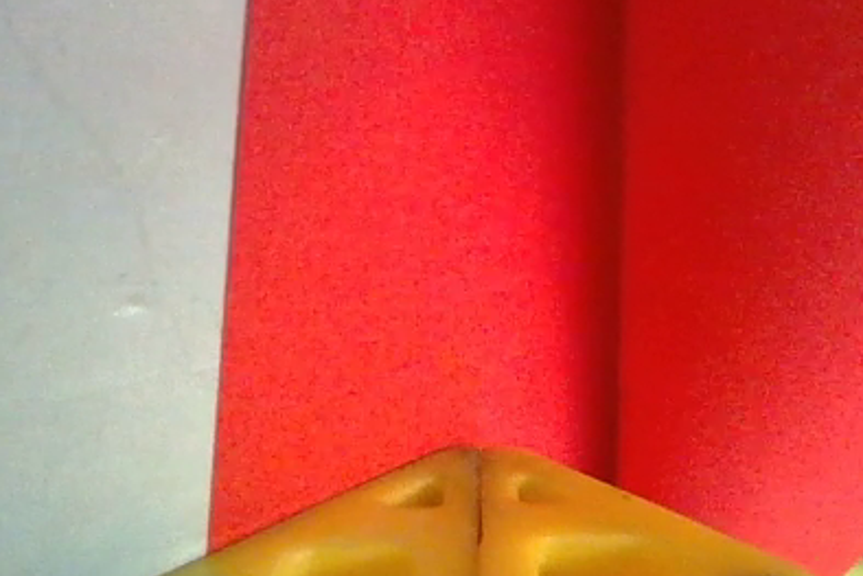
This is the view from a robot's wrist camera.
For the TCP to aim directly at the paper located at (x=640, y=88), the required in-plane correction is 0.7 inches to the right and 1.5 inches up.
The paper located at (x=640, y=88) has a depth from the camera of 3.9 inches.
